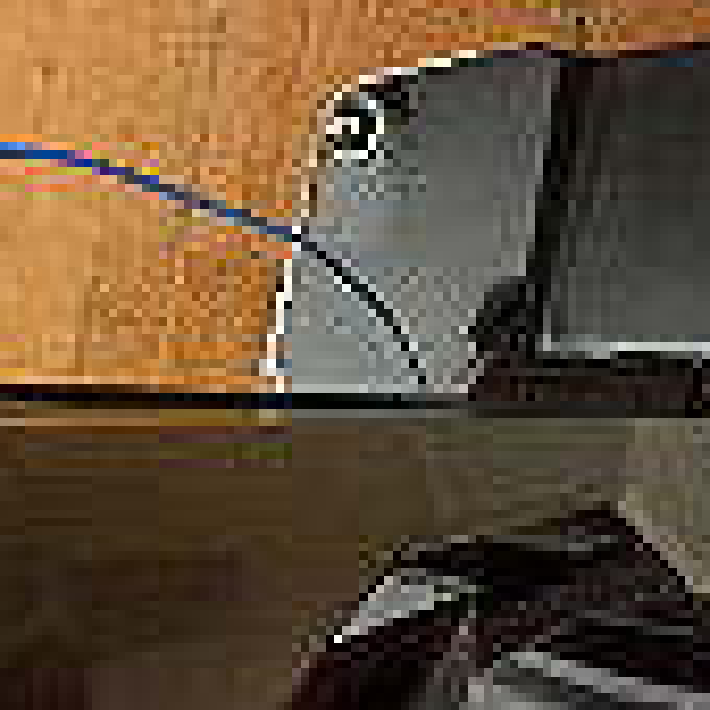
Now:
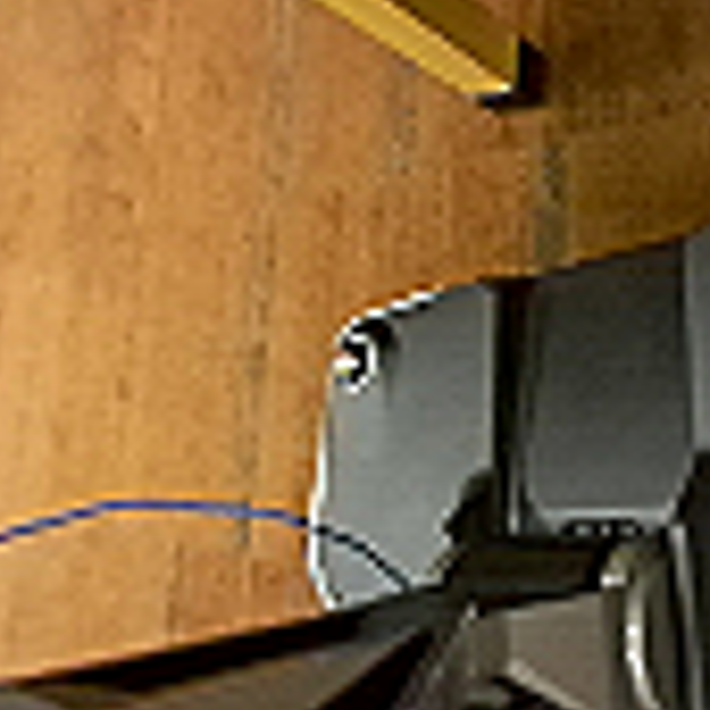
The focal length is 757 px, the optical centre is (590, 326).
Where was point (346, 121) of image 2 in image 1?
out of view
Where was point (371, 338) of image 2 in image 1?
[381, 104]
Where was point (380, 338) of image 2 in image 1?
[392, 105]
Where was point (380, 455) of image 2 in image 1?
[376, 247]
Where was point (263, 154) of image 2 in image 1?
out of view
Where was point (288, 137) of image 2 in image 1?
out of view
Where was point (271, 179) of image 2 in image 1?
out of view
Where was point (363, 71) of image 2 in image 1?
out of view
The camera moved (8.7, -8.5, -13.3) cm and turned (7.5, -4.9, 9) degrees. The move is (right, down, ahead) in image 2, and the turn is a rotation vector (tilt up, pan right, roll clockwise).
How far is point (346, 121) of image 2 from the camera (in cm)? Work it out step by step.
Same point in image 1: out of view, so can't triangulate
Depth ≈ 126.6 cm
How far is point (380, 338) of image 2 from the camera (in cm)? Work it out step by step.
Same point in image 1: (392, 105)
Lens distortion: small
Without the rotation = (392, 105) rotated by (-7.5, 4.9, -9) degrees = (441, 239)
Shift in y = 239 - 338 = -99 px
Pixels from centre = 239 - 326 = -87 px
Depth = (focal length × move down - pixels from centre × move ahead) / shift = (757 × (-8.5) - (-87) × (-13.3)) / (-99) = (-6434.5 - 1157.1) / (-99) = -7591.6 / (-99) = 76.7 cm
